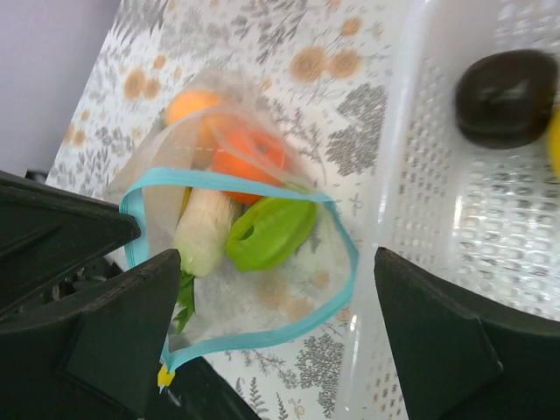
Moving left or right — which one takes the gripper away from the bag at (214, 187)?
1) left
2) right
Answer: 2
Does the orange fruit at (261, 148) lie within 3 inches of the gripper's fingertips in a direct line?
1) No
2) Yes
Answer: 1
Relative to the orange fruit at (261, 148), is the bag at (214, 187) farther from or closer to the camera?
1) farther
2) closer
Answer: 2
